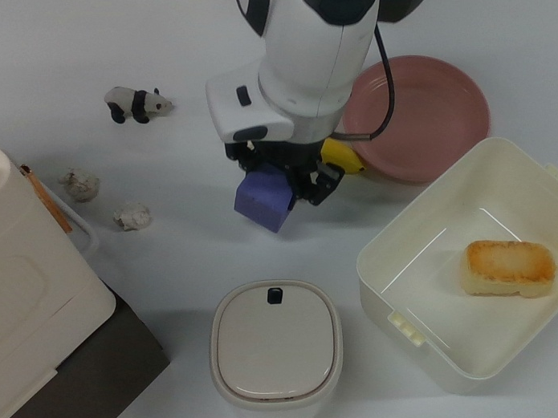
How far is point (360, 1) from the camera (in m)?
0.545
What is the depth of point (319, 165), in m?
0.766
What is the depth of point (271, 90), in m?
0.630
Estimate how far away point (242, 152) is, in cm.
81.1
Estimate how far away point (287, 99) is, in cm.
62.6
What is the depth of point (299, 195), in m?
0.810
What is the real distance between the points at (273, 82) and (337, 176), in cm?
17.3
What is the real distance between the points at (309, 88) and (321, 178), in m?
0.189
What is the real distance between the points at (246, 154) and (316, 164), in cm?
9.5
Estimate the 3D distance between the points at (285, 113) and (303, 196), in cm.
19.3
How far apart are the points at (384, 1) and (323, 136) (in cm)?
13.6
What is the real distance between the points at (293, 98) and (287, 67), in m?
0.039
